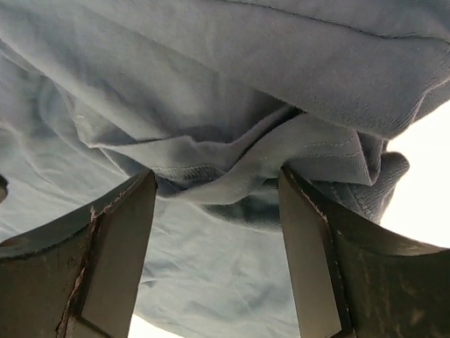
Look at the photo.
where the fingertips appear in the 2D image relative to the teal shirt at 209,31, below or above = below
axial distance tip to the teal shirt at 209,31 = 3 cm
